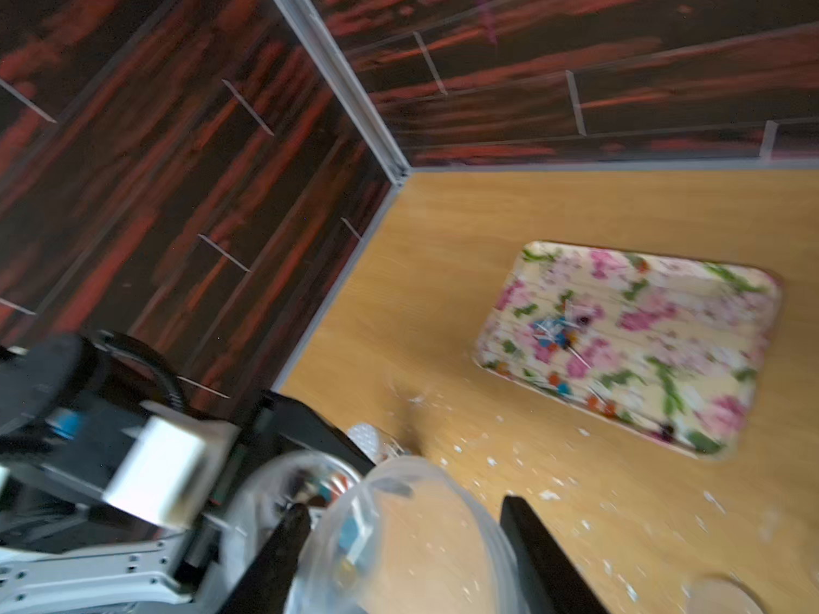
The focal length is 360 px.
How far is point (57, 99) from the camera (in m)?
0.50
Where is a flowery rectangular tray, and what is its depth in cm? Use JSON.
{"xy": [664, 324], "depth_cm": 43.4}
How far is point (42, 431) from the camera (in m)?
0.16
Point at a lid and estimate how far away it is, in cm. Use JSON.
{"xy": [407, 570], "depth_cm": 9.6}
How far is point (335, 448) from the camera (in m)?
0.20
